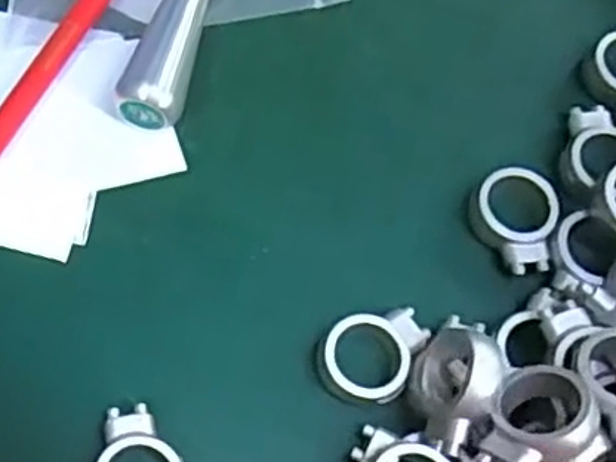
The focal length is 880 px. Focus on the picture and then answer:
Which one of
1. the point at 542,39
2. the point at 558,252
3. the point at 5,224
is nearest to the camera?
the point at 5,224

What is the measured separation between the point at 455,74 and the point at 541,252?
7.2 centimetres

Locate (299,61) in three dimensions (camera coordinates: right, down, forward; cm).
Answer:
(-0.3, -5.8, 30.6)

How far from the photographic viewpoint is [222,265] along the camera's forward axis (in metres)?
0.27

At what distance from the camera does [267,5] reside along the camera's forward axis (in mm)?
312

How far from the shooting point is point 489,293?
0.934 ft

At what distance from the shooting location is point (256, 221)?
0.28 meters

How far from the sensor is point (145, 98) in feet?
0.88

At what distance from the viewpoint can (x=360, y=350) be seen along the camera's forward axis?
0.26m

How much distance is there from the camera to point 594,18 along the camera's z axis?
0.34 metres

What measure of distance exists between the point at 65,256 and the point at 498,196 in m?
0.14

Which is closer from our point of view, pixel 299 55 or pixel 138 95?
pixel 138 95

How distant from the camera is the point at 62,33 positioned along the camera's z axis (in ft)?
0.91

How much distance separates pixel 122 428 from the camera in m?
0.24

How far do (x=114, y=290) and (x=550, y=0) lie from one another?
195mm

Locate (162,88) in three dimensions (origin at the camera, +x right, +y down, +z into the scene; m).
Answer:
(-0.046, -0.045, 0.273)

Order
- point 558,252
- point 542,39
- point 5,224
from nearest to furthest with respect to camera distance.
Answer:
point 5,224 → point 558,252 → point 542,39

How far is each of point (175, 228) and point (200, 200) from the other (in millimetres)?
13

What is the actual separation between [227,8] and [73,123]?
0.07 metres

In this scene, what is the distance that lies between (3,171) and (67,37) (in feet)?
0.16

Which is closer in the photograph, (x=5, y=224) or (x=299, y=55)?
(x=5, y=224)

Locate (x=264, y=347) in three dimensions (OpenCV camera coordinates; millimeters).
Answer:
(-13, 35, 266)

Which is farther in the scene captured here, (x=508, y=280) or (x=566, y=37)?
(x=566, y=37)
